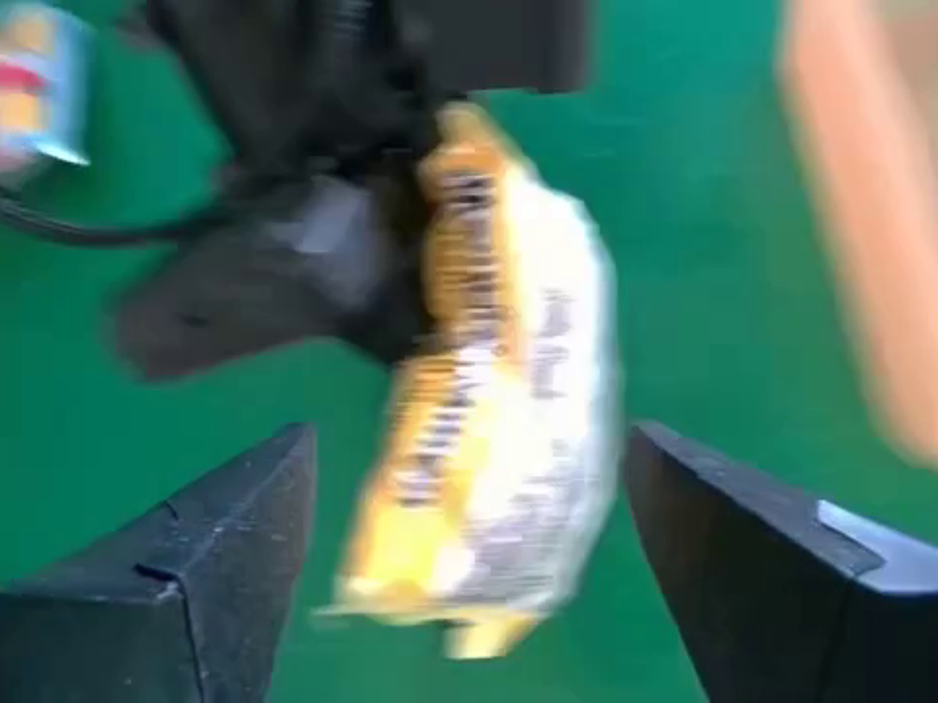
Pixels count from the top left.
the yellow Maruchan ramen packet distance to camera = 121 mm
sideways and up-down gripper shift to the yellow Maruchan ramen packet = right: 2 mm / down: 11 mm
